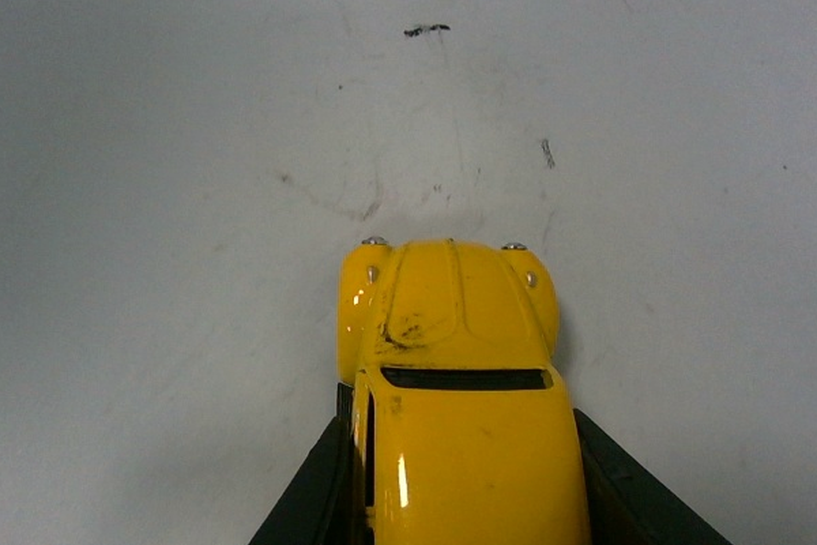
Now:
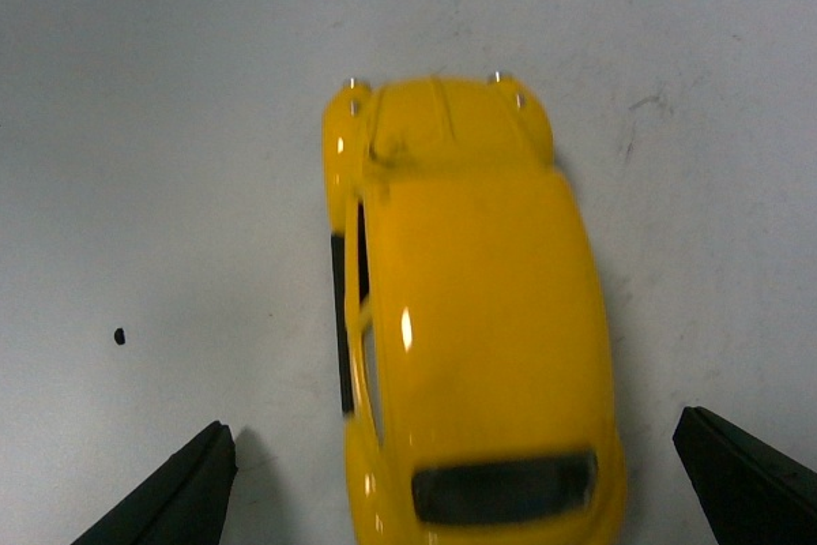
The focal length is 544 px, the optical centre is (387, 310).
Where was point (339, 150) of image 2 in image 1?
moved
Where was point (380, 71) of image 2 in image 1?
[287, 290]
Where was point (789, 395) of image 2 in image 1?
out of view
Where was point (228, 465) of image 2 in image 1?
on the gripper
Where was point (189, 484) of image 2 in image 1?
on the gripper
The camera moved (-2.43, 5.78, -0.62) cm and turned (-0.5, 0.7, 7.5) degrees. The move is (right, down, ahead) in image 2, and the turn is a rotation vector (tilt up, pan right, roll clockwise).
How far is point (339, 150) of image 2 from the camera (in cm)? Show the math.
Same point in image 1: it moved, so can't triangulate
Depth by eye: about 10.2 cm
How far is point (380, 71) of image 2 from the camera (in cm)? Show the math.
Same point in image 1: (287, 290)
Lens distortion: small
Without the rotation = (287, 290) rotated by (0.5, -0.7, -7.5) degrees = (278, 299)
Shift in y = 299 - 71 = 228 px
Pixels from centre = 299 - 310 = -11 px
Depth = (focal length * move down - pixels from centre * move ahead) / shift = (544 * 5.78 - (-11) * (-0.62)) / 228 = (3144.32 - 6.82) / 228 = 3137.5 / 228 = 13.8 cm
